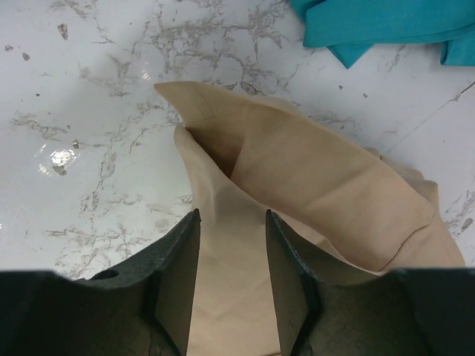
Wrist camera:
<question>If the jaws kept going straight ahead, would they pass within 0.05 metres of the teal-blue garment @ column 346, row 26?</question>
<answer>No</answer>
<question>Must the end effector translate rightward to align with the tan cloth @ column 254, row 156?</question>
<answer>Yes</answer>
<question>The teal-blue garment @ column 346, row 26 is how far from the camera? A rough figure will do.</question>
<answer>0.21 metres</answer>
